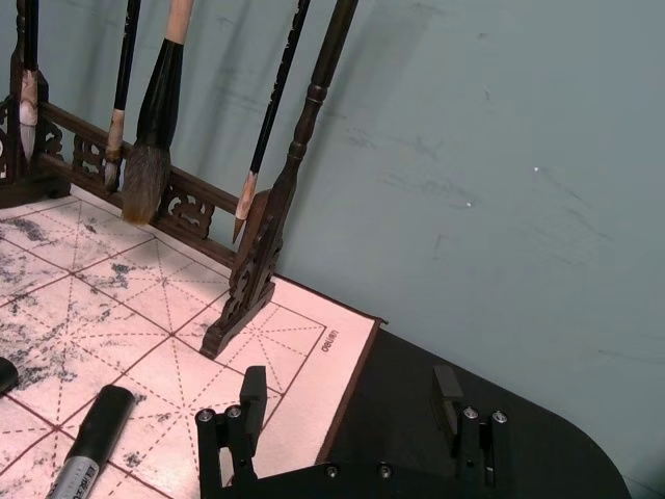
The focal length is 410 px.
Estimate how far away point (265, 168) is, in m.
0.41
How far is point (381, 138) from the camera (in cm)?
37.2
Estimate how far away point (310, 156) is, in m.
0.40
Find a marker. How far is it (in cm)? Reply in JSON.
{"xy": [94, 446], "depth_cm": 20.9}
